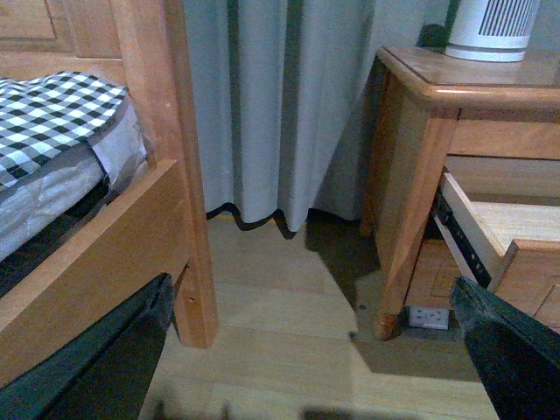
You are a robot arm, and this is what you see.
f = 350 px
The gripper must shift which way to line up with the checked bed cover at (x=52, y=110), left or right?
My answer: left.
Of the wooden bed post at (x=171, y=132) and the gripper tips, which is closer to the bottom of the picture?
The gripper tips are closer to the bottom edge than the wooden bed post at (x=171, y=132).
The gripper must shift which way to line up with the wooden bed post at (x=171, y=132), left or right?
My answer: left.
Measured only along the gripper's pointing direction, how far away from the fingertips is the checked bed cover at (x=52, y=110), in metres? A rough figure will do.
0.25 m ahead.
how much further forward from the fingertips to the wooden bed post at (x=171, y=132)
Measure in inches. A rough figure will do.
14 in from the fingertips.
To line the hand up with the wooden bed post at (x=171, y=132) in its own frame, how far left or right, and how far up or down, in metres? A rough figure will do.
The gripper should go 0.14 m left and 0.06 m down.
